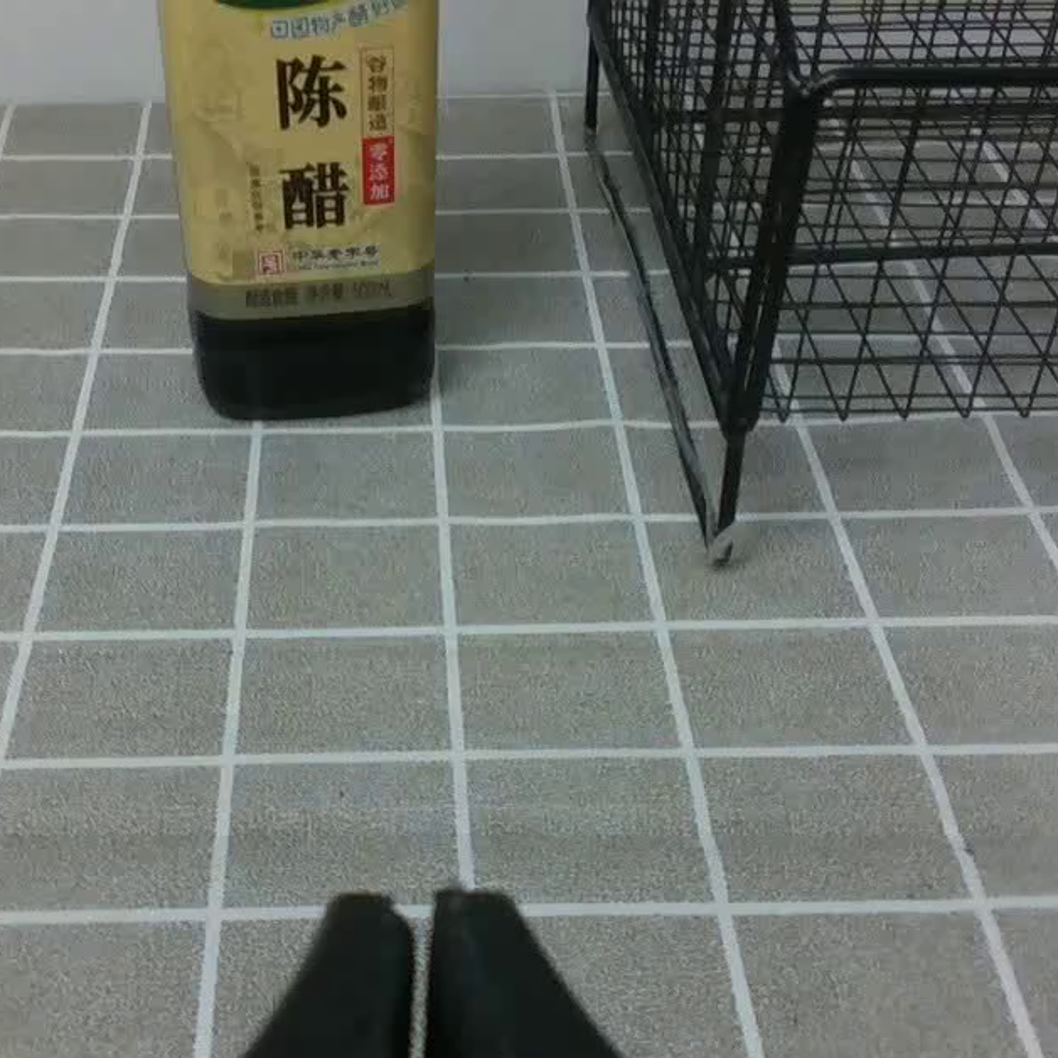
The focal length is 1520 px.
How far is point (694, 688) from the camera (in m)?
0.334
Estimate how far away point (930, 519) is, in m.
0.378
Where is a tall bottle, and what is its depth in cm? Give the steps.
Position in the image: (302, 78)
Edge pixels: (181, 209), (433, 209)
Apparent size = 433 - 181 = 252 px
True size ≈ 6.1 cm
Depth = focal length · true size / apparent size = 1520 · 6.1 / 252 = 36.8 cm
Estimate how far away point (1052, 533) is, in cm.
37.4
